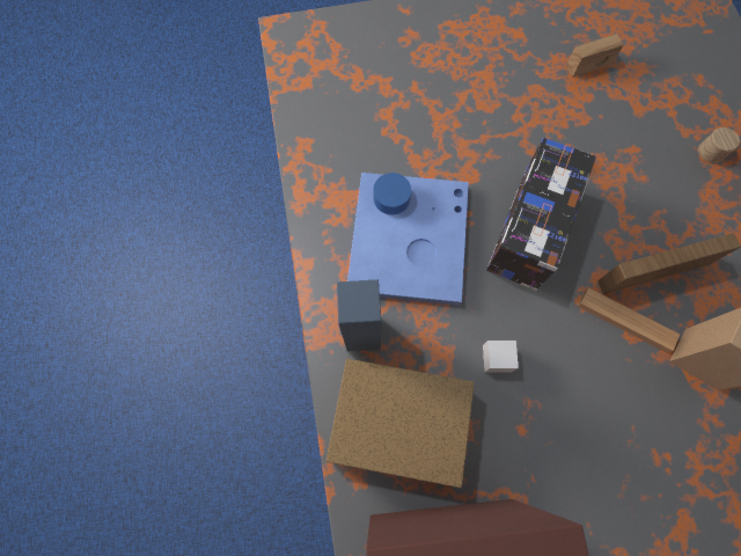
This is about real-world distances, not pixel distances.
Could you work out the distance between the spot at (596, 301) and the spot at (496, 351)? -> 14.6 centimeters.
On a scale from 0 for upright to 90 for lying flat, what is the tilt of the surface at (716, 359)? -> 0 deg.
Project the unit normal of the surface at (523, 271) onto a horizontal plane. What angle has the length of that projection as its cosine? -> 0 deg.
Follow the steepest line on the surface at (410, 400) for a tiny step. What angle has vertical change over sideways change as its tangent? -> 0 deg.
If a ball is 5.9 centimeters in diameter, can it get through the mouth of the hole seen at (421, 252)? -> No.
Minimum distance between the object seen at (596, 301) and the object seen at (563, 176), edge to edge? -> 5.3 centimeters.
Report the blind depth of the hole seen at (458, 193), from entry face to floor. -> 0.9 centimeters.
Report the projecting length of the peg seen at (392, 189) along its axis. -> 2.3 centimeters.
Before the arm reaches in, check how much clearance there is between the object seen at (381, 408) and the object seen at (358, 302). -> 1.8 centimeters.
